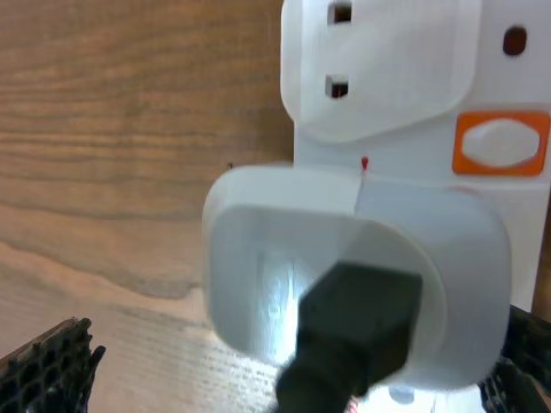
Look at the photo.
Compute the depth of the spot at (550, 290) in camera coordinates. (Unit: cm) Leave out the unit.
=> 11.5
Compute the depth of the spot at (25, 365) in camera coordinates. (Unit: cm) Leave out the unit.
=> 7.1
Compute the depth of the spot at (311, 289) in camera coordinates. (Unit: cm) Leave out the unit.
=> 6.1
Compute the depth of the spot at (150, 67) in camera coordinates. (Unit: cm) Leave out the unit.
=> 15.4
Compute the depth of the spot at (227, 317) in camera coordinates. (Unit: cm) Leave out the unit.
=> 9.1
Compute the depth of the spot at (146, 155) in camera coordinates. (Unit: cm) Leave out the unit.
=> 16.3
